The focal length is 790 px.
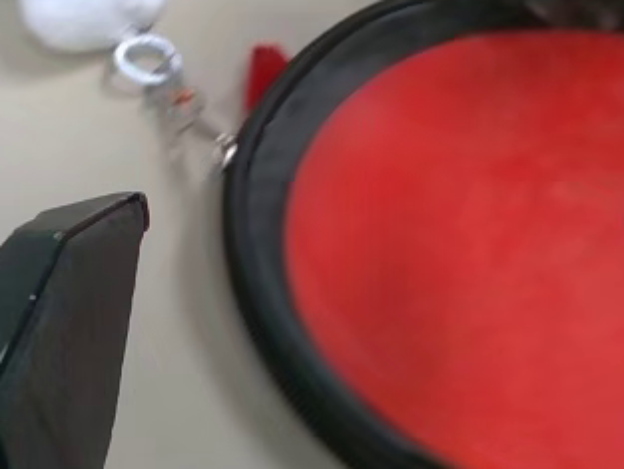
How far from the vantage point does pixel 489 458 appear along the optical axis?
0.589ft

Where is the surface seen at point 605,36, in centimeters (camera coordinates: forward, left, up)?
(24.4, -9.4, 6.3)

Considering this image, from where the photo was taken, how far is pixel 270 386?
20.6 cm

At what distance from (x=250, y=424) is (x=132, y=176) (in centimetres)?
8.8

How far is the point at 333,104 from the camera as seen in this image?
23.7cm

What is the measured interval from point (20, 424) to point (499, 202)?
17.4 cm

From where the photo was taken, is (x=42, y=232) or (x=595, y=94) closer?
(x=42, y=232)

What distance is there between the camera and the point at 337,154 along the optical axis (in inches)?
9.03

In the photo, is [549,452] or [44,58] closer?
[549,452]

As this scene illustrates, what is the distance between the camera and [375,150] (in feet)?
0.754

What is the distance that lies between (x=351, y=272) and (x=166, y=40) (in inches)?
4.61

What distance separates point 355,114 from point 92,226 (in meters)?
0.161

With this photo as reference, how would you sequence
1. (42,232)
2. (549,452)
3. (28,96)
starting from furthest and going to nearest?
(28,96) → (549,452) → (42,232)

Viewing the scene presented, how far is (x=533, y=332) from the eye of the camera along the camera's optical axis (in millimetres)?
199

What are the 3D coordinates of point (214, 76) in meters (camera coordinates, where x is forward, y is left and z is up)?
(0.263, 0.033, 0.053)

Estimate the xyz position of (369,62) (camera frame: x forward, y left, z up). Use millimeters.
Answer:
(242, -18, 54)

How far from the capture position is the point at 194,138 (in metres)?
0.250

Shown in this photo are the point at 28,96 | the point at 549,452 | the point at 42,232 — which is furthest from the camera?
the point at 28,96

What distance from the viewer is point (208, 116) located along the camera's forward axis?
25.4 cm

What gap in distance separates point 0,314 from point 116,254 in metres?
0.023

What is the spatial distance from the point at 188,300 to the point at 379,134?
7.3 cm

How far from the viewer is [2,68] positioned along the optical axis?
0.274m
